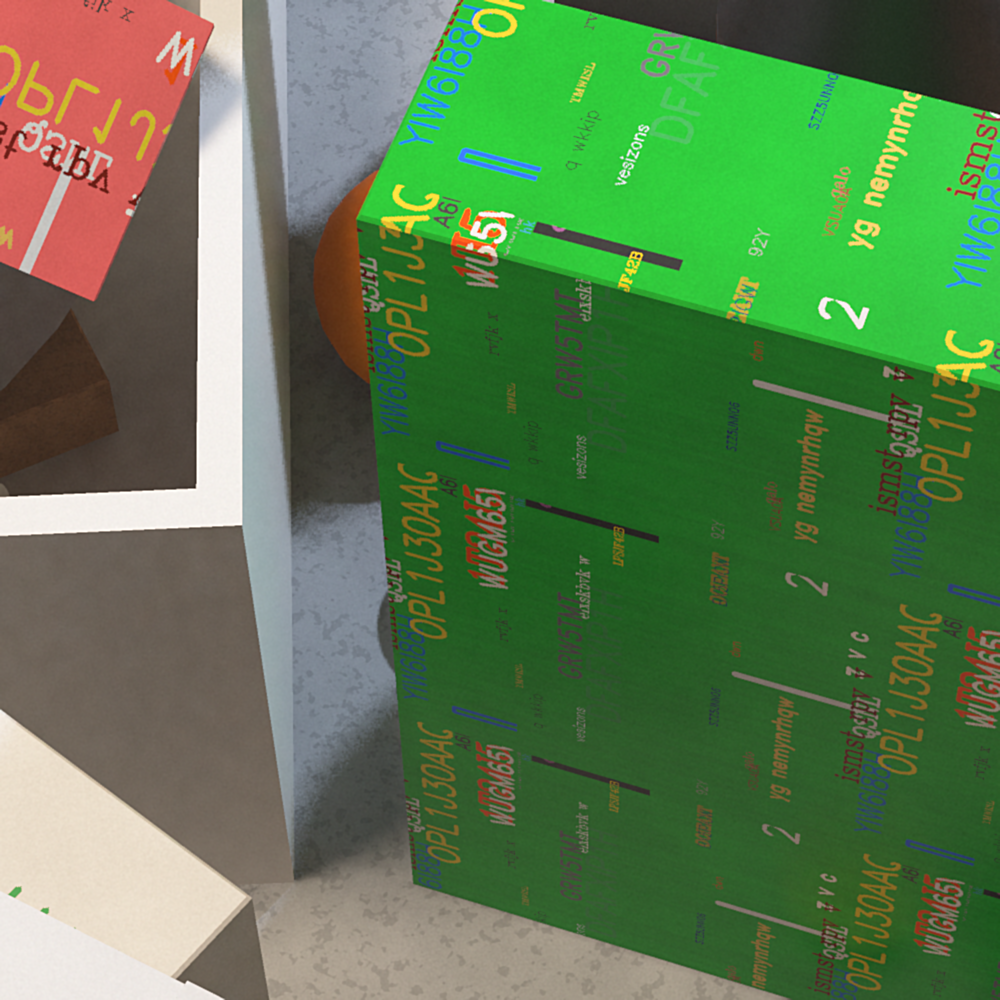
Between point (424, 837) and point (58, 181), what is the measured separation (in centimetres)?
19.5

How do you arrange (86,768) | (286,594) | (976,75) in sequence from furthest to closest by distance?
1. (286,594)
2. (86,768)
3. (976,75)

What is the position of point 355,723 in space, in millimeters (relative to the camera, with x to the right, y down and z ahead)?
(-38, 59, 935)

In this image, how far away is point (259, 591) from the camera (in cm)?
81.8

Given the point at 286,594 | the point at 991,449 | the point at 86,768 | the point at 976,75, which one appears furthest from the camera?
the point at 286,594

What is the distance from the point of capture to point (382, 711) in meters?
0.937

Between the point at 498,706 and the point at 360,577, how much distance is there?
6.02 inches

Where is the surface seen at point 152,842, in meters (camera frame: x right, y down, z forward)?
(-0.070, 0.069, 0.710)

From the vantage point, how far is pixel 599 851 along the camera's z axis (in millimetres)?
857

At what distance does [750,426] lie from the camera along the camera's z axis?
68.7 centimetres

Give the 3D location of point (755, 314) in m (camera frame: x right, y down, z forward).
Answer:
(0.048, -0.035, 0.660)

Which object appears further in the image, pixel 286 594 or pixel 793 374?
pixel 286 594

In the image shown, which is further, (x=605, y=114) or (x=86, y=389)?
(x=86, y=389)

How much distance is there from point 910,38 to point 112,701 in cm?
24.1

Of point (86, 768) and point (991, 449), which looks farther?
point (86, 768)

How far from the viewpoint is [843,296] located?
2.172ft

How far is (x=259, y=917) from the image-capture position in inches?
35.60

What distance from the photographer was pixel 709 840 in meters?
0.833

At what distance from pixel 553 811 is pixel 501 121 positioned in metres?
0.220

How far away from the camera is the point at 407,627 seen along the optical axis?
0.799 metres

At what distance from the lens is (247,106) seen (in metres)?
0.854

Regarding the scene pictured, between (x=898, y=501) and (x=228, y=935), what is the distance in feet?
0.522

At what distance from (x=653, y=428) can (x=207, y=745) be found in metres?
0.194
